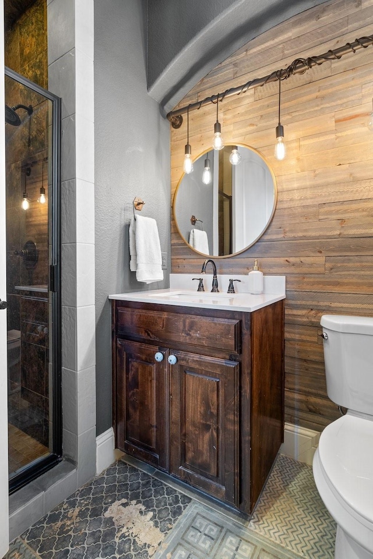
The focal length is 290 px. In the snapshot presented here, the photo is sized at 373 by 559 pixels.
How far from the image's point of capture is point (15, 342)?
4.23 feet

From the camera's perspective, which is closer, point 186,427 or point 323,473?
point 323,473

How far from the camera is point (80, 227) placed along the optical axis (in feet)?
4.61

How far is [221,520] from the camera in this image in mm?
1247

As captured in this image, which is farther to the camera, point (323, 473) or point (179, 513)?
point (179, 513)

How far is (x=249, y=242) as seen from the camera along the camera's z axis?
1.75 m

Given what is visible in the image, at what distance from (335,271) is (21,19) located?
238cm

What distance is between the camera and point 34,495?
124 cm

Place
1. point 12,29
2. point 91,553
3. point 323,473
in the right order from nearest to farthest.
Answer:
point 323,473, point 91,553, point 12,29

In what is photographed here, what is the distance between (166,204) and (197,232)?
31 cm

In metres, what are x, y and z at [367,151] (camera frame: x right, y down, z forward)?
(0.90, -0.64, 1.42)

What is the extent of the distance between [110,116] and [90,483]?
76.2 inches

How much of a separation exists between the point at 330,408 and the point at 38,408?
1.50 m

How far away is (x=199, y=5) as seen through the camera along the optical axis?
1600 millimetres

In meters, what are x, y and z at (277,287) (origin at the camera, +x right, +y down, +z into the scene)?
(0.52, 0.05, 1.66)

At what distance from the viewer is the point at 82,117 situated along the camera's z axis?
1.41 metres

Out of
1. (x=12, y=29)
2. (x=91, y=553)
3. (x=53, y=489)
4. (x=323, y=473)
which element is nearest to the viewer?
(x=323, y=473)

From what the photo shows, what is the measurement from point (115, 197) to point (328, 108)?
4.07ft

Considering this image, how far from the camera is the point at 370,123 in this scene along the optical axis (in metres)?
1.28

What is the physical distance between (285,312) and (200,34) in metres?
1.63

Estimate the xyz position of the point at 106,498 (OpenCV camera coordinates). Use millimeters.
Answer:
(-378, 1032, 1355)

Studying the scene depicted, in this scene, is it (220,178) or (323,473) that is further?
(220,178)

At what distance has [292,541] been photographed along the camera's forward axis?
1.15m
